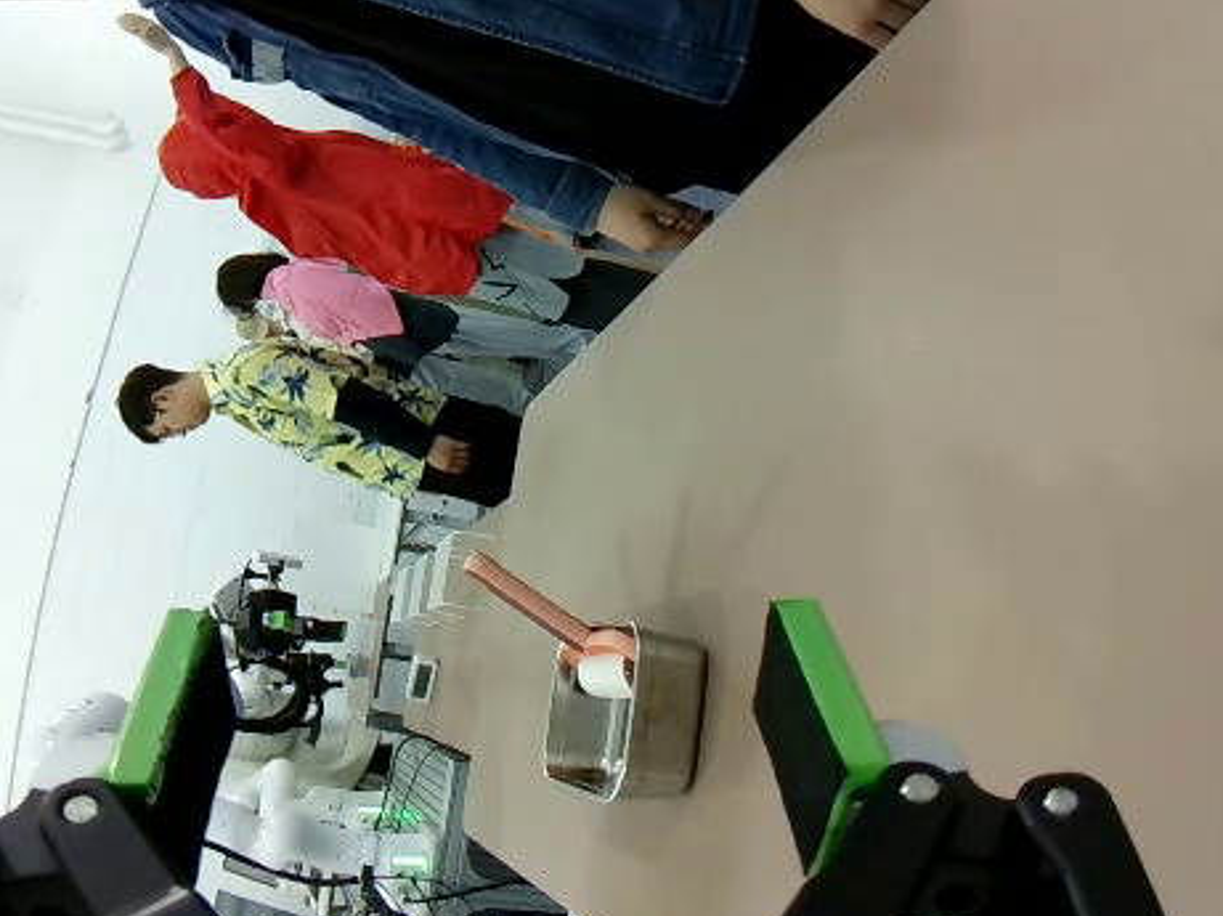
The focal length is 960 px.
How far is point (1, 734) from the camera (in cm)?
391.5
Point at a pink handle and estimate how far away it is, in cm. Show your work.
Position in the image: (555, 622)
Opposite edges: (467, 559), (584, 640)
Apparent size = √((584 − 467)² + (640 − 559)²) = 142 px
Physical size ≈ 10.8 cm
Depth = focal length × physical size ÷ apparent size = 960 × 10.8 ÷ 142 = 73.0 cm
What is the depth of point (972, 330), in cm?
43.8
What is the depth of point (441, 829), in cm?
199.8
